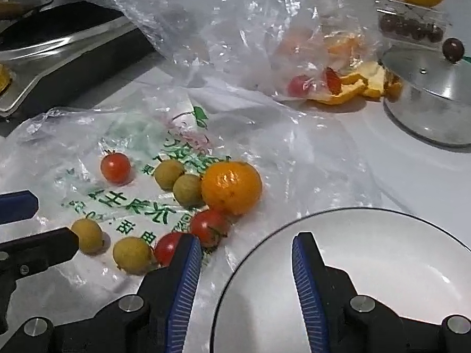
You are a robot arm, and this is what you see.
Would a hand coming straight in from the right edge of the frame pass the tomato at (x=210, y=224)'s horizontal position before reaching the metal lid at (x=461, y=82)'s?
Answer:
no
In this photo, which way should my eyes move to go from the metal lid to the orange at (x=230, y=185), left or right?
Answer:
left
Suppose someone stood far beyond both objects, looking straight back toward the camera. Which would be nearer to them, the metal lid or the orange at (x=230, y=185)?
Answer:
the metal lid
